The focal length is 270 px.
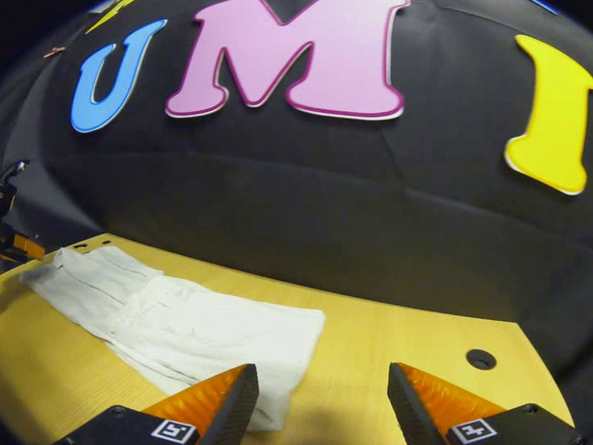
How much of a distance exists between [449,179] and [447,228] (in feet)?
0.265

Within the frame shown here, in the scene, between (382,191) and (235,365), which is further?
(382,191)

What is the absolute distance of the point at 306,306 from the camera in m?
0.406

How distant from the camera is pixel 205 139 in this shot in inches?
15.10

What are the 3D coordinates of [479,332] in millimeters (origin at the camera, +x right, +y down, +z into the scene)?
(318, 207, 329)

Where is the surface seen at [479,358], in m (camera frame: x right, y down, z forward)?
(0.274, 0.223, 0.267)

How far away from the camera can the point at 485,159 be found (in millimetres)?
275

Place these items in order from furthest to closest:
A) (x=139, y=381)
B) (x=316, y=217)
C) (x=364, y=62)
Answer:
(x=316, y=217), (x=364, y=62), (x=139, y=381)

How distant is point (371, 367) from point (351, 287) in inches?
6.86

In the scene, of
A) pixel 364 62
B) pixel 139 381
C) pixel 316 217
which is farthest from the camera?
pixel 316 217

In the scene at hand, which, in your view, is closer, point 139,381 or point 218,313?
point 139,381

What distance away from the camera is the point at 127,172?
46.8 centimetres

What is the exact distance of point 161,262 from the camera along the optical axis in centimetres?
50.7

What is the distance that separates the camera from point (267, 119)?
1.134 feet

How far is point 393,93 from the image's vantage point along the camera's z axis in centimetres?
28.7

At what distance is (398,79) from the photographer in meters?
0.278

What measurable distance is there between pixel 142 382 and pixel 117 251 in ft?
1.416

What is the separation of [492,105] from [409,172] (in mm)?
175

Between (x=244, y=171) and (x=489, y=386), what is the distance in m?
0.506

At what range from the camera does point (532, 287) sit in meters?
0.303

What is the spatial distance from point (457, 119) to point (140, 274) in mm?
607

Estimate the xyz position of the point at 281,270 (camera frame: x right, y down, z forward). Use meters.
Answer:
(-0.028, 0.096, 0.456)

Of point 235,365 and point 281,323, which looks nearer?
point 235,365
